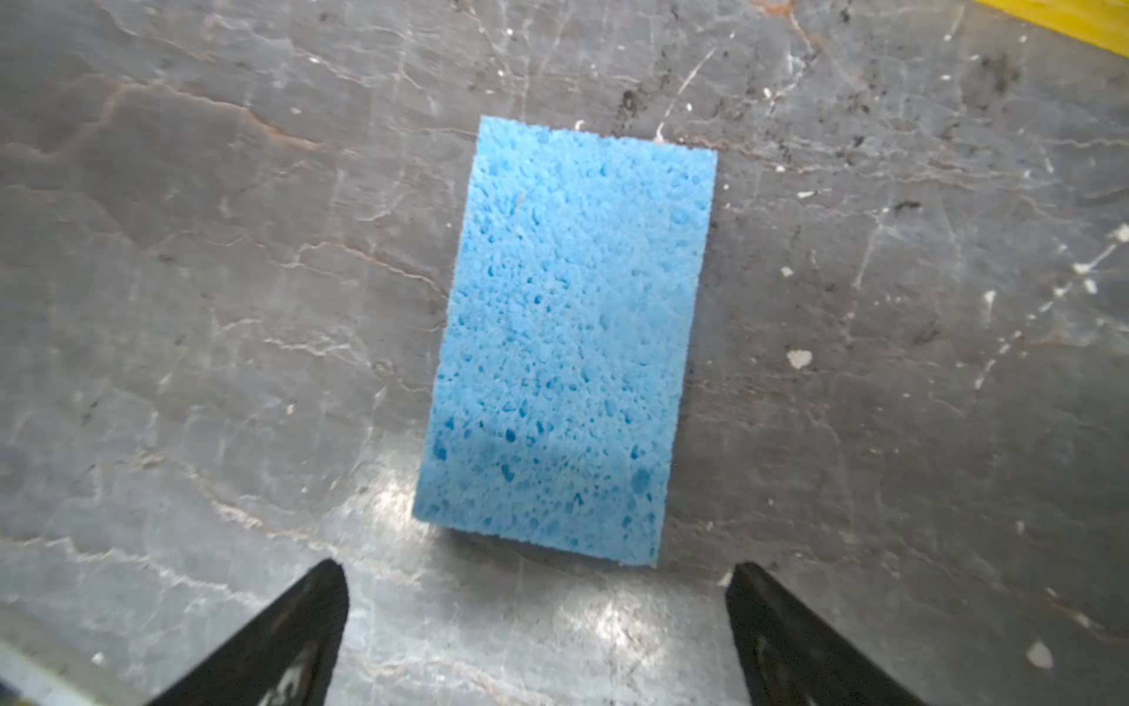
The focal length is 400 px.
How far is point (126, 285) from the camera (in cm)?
14.0
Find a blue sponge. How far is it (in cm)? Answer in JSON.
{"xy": [585, 222], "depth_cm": 12.1}
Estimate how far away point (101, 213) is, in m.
0.142
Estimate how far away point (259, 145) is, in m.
0.141
